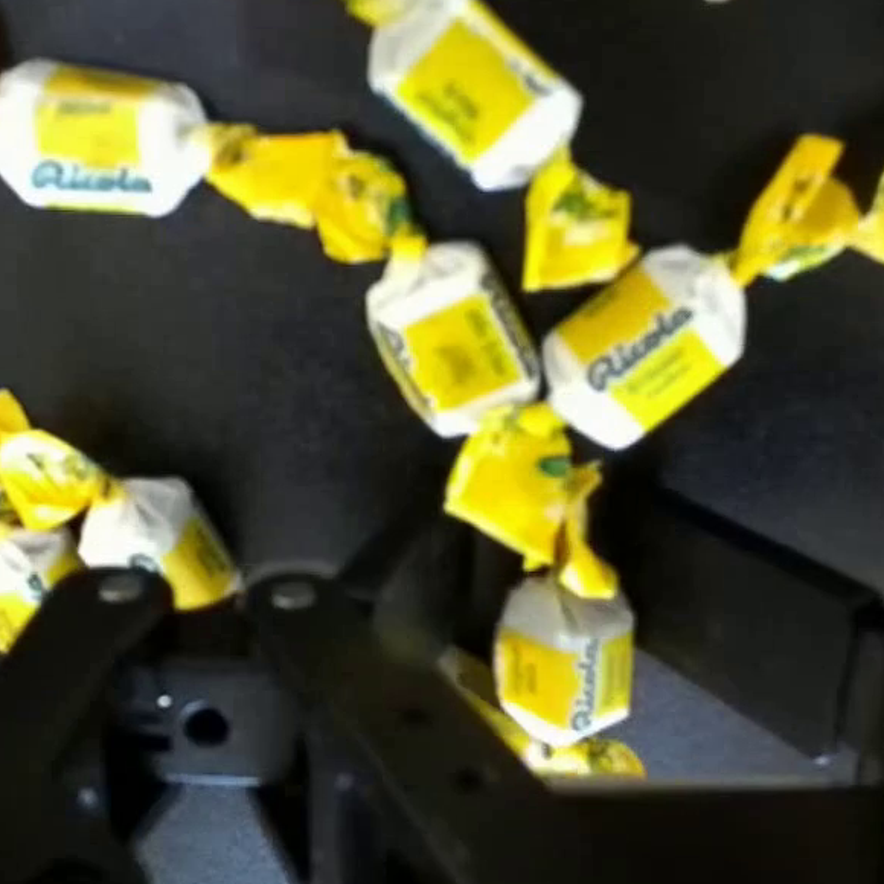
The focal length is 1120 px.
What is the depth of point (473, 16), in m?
0.120
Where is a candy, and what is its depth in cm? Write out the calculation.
Position in the image: (451, 337)
Endpoints: (400, 242), (490, 410)
Span in pixels = √((490 − 400)² + (410 − 242)²) = 191 px
Physical span ≈ 2.3 cm
Depth = focal length × physical span / span in pixels = 1120 × 2.3 / 191 = 13.5 cm
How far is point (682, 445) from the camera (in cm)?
15.4
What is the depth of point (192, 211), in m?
0.146
